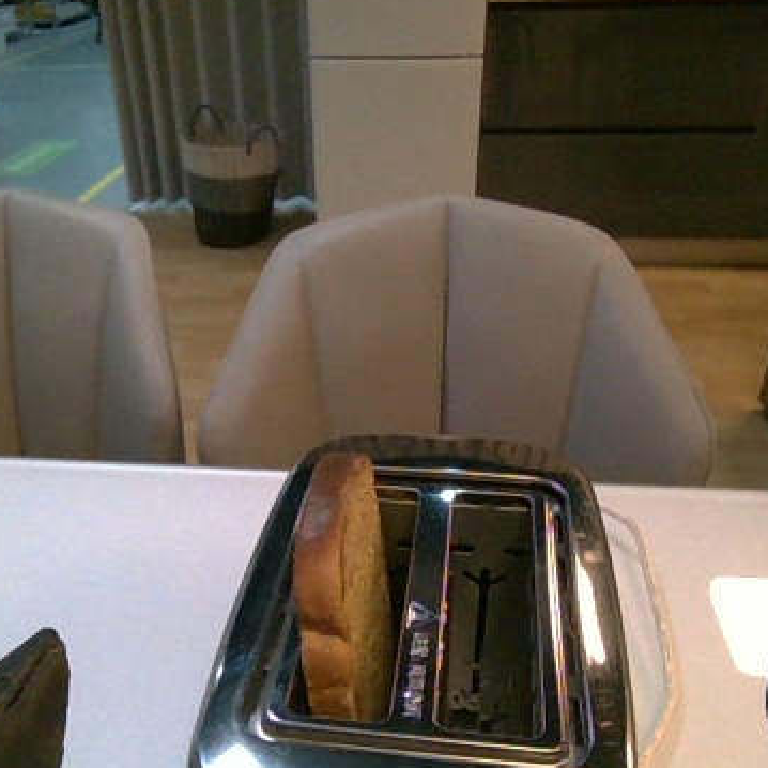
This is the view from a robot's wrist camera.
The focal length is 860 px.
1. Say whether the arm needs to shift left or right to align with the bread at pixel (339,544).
left
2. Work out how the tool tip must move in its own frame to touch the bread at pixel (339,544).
left: 0.011 m, down: 0.110 m, forward: 0.184 m
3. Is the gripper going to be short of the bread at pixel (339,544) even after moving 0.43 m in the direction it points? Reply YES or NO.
NO
